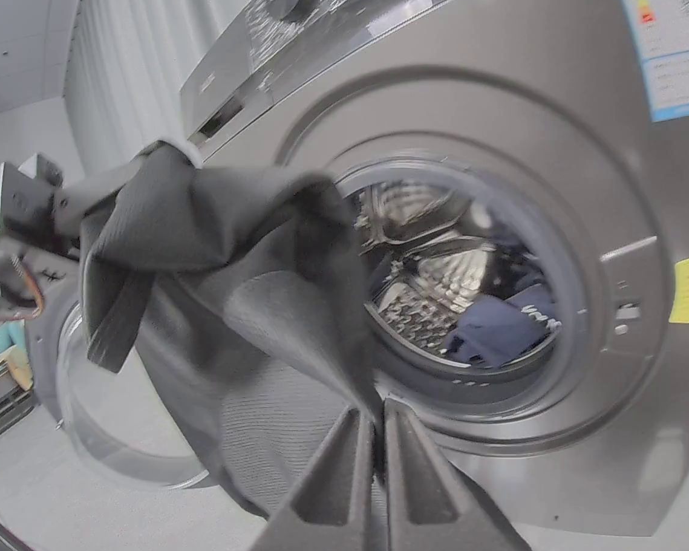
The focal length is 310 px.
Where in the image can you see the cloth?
(237, 281)

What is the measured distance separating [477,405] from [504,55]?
0.37m

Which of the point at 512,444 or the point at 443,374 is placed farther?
the point at 443,374

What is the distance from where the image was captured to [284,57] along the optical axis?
0.823 ft

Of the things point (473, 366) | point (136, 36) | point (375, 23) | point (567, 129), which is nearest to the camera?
point (567, 129)

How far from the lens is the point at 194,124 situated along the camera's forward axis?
391mm

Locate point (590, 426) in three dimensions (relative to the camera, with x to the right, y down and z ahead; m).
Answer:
(0.248, 0.165, 0.255)

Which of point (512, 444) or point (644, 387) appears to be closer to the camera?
point (644, 387)

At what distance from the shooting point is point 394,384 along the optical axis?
1.397 feet

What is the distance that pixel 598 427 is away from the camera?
247mm

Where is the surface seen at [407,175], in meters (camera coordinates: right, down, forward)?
(0.052, -0.083, 0.249)

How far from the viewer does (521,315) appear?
0.44m

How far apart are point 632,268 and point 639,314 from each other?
0.04 m

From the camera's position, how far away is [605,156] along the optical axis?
15.2 centimetres

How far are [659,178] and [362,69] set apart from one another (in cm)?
23.0

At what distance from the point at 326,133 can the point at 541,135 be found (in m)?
0.19

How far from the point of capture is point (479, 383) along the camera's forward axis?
0.40m

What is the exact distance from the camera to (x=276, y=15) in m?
0.22
